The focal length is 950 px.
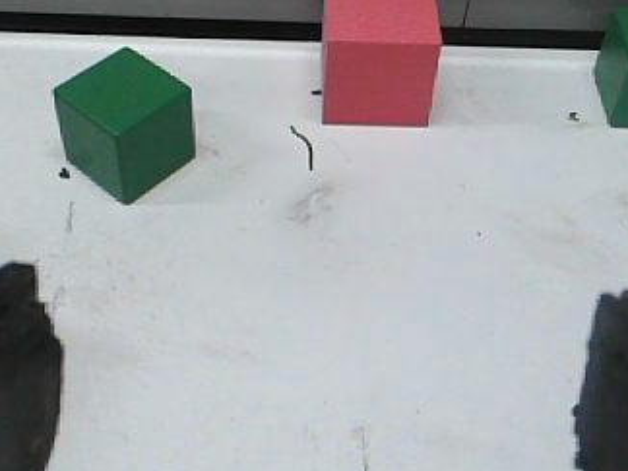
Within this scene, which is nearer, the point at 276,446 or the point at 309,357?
the point at 276,446

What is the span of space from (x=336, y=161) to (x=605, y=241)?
14.2cm

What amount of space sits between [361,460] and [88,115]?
199 millimetres

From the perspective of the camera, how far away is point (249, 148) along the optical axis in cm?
50.2

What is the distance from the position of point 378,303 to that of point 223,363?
0.076 metres

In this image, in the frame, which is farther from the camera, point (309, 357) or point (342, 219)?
point (342, 219)

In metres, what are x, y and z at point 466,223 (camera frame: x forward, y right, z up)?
(0.475, 0.076, 0.006)

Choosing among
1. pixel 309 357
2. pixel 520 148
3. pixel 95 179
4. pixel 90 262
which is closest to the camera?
pixel 309 357

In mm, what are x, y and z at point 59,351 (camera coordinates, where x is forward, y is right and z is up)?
(111, -29, -13)

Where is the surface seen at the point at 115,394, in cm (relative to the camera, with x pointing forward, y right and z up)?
(40.7, -8.2, -6.5)

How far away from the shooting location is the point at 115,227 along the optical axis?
464mm

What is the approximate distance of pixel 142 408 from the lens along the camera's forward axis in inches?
15.88

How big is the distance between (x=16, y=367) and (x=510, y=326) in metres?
0.358

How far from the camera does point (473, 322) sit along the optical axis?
17.21 inches

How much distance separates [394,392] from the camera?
1.351 ft

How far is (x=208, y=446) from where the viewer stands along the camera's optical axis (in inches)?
15.48

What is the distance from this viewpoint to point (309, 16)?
21.84 inches

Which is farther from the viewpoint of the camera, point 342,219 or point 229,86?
point 229,86

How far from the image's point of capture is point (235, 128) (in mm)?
512

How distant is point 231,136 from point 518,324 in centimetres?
18.0

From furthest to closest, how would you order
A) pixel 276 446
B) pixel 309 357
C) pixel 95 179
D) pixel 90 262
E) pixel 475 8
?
1. pixel 475 8
2. pixel 95 179
3. pixel 90 262
4. pixel 309 357
5. pixel 276 446

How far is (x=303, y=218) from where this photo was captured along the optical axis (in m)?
0.473

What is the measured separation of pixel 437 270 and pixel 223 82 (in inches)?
6.70
